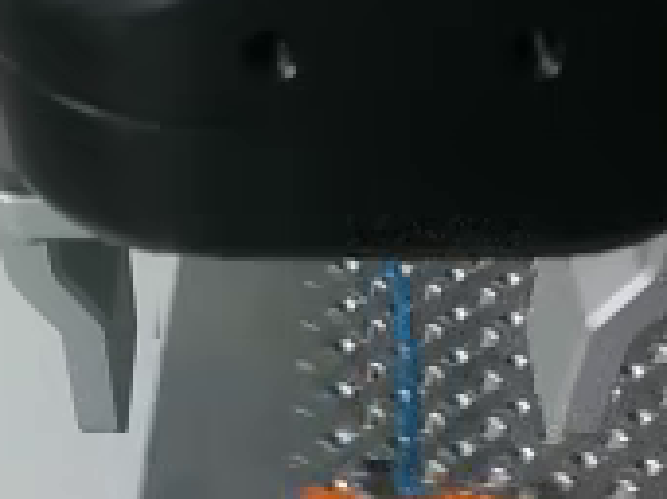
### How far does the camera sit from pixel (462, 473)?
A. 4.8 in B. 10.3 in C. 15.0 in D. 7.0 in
C

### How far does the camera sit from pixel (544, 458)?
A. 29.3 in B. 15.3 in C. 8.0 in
B

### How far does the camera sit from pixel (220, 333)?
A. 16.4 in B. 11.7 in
A

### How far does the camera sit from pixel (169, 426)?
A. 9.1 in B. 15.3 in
B

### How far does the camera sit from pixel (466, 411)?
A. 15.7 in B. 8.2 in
A

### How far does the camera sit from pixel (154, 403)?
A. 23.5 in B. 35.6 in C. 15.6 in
C

